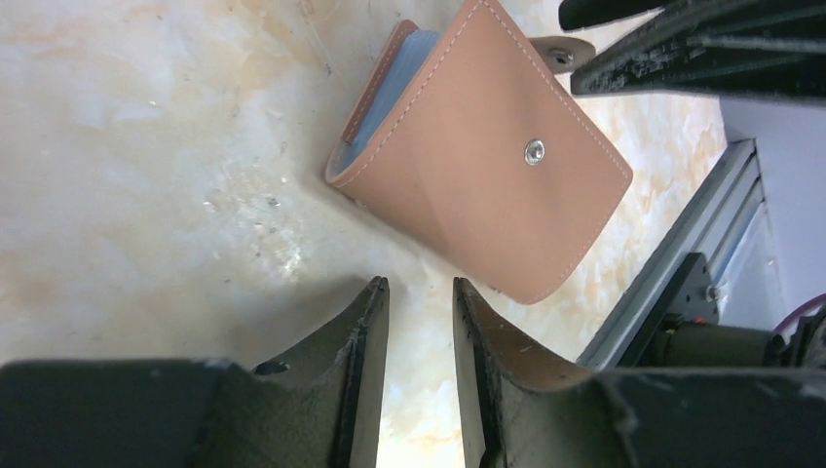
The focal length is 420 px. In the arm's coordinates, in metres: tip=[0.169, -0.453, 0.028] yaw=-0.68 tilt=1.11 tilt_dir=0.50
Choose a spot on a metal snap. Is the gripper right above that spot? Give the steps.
Metal snap: at (535, 150)
Going straight down, the gripper lands at: (395, 288)
Offset right in the picture ≈ 0.029 m
Offset up in the picture ≈ 0.050 m
Picture right, in the arm's axes = (cos(yaw), sin(yaw)) = (cos(-0.68), sin(-0.68)) = (0.778, -0.629)
Picture up, in the arm's axes = (-sin(yaw), cos(yaw)) = (0.629, 0.778)
Move = offset right × picture right + offset up × picture up = 0.029 × (0.778, -0.629) + 0.050 × (0.629, 0.778) = (0.054, 0.021) m
Goal = tip + move = (0.169, -0.453) + (0.054, 0.021) = (0.223, -0.432) m
Length of the move = √(0.054² + 0.021²) = 0.058 m
Lined up (within 0.02 m)? 0.058 ≥ 0.02, so no
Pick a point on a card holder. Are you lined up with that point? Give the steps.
Card holder: at (474, 158)
Going straight down, the gripper lands at: (395, 288)
Offset right in the picture ≈ 0.006 m
Offset up in the picture ≈ 0.043 m
Picture right, in the arm's axes = (cos(yaw), sin(yaw)) = (cos(-0.68), sin(-0.68)) = (0.778, -0.629)
Picture up, in the arm's axes = (-sin(yaw), cos(yaw)) = (0.629, 0.778)
Move = offset right × picture right + offset up × picture up = 0.006 × (0.778, -0.629) + 0.043 × (0.629, 0.778) = (0.032, 0.030) m
Goal = tip + move = (0.169, -0.453) + (0.032, 0.030) = (0.201, -0.423) m
Length of the move = √(0.032² + 0.030²) = 0.044 m
Lined up (within 0.02 m)? 0.044 ≥ 0.02, so no
